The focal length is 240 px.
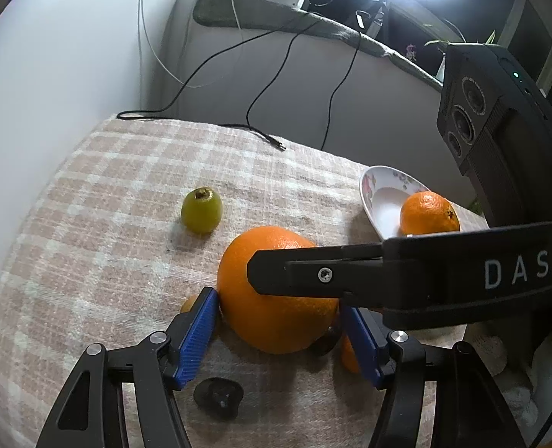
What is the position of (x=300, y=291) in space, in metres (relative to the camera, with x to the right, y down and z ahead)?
(0.009, 0.024, 0.082)

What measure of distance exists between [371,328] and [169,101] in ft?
1.97

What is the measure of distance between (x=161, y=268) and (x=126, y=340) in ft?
0.18

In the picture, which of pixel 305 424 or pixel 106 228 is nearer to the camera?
pixel 305 424

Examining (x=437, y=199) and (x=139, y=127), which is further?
(x=139, y=127)

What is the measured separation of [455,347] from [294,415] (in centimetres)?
10.1

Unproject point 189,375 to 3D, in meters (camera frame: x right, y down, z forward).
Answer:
(-0.032, 0.055, 0.069)

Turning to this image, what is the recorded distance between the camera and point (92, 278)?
0.12m

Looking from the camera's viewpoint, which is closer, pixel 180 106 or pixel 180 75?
pixel 180 75

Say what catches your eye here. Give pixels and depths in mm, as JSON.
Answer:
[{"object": "checked cloth", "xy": [93, 224], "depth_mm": 147}, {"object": "mandarin", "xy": [429, 214], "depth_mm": 197}, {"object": "green fruit", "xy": [201, 215], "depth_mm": 163}, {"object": "large orange", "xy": [273, 308], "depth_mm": 100}, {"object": "flowered plate", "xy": [381, 201], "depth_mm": 257}]

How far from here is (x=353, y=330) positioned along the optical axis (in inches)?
3.58

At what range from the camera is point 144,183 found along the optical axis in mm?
189

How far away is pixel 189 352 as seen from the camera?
75mm

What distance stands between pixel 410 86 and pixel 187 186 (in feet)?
1.90

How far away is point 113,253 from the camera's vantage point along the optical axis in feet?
0.46

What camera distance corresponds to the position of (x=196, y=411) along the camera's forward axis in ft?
0.31

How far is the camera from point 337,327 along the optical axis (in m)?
0.13

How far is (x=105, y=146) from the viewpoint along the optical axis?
203 millimetres
